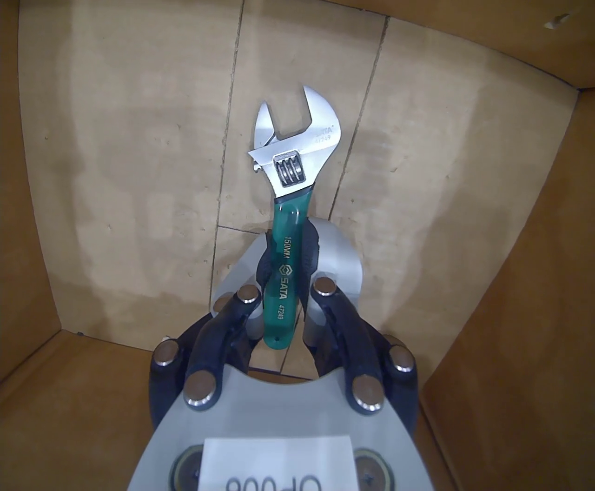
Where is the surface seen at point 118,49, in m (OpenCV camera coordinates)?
(-0.074, -0.085, 0.093)

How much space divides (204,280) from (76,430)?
0.105 meters

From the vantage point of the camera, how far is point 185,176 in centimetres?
11.5

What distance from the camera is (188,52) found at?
93mm

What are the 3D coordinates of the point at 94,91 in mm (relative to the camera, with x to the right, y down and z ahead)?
(-91, -70, 101)

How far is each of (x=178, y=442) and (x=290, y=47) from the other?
13.7cm

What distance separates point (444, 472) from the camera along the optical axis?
0.127 metres

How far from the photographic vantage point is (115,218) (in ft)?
0.412

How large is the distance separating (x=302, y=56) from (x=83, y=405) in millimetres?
218

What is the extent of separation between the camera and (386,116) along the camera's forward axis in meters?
0.099

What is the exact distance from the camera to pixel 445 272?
12.9cm

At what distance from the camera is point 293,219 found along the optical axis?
11.3 cm

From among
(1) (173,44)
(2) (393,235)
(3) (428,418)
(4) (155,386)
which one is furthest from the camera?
(3) (428,418)

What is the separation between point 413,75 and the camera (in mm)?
92

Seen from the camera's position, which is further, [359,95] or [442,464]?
[442,464]

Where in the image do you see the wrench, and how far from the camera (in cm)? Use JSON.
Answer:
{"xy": [290, 196], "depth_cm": 11.0}

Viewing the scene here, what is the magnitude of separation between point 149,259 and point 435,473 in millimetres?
225

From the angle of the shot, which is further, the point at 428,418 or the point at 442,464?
the point at 428,418
